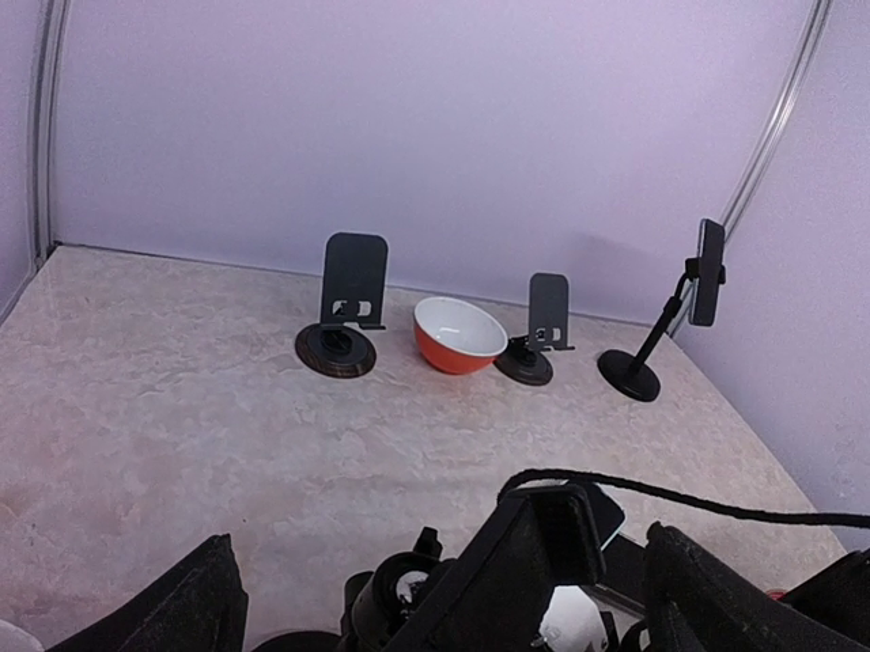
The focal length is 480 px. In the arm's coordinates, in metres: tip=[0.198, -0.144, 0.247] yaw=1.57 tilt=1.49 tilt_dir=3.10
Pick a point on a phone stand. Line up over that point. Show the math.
Phone stand: at (333, 349)
Where the gripper would land: (439, 567)
Offset right in the image ≈ -0.034 m
Offset up in the image ≈ 0.379 m
Image right, in the arm's axes = (cos(yaw), sin(yaw)) = (cos(1.57), sin(1.57)) = (0.001, 1.000)
Image up, in the arm's axes = (-sin(yaw), cos(yaw)) = (-1.000, 0.001)
Move = offset right × image right + offset up × image up = -0.034 × (0.001, 1.000) + 0.379 × (-1.000, 0.001) = (-0.379, -0.034) m
New position = tip + move = (0.198, -0.144) + (-0.379, -0.034) = (-0.181, -0.178) m
Distance to move = √((-0.379)² + (-0.034)²) = 0.381 m
Lined up already (within 0.02 m)? 0.381 ≥ 0.02, so no
